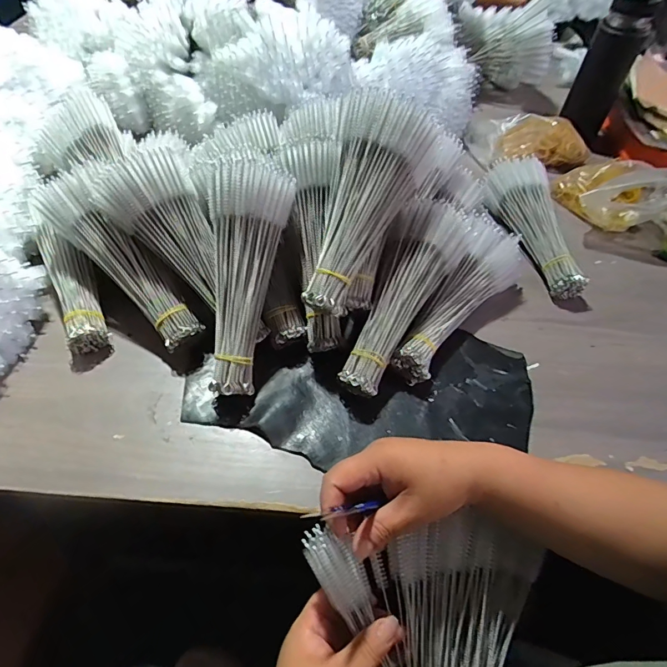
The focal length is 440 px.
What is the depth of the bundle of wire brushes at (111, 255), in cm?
49.9
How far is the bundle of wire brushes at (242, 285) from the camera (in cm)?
47.0
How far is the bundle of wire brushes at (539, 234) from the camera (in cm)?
63.9
